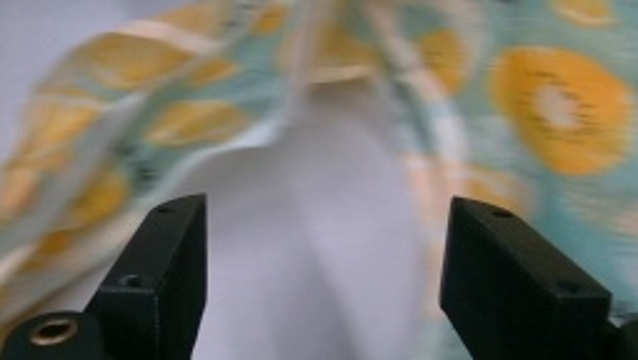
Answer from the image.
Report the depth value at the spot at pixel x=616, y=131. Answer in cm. Approx. 16.1 centimetres
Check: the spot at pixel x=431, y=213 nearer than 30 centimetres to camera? Yes
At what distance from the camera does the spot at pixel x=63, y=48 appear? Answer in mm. Approx. 204 millimetres
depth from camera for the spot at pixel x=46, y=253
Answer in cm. Approx. 15.0 centimetres
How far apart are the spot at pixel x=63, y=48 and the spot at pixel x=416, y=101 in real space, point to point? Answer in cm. Approx. 13.5 centimetres
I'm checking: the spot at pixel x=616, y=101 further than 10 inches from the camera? No
